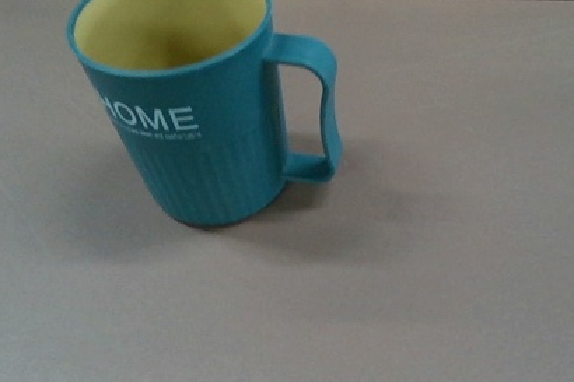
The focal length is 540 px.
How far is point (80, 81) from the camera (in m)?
0.350
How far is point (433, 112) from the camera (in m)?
0.318
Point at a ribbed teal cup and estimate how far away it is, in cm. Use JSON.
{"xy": [203, 95], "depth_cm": 21.0}
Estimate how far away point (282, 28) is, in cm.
37.4
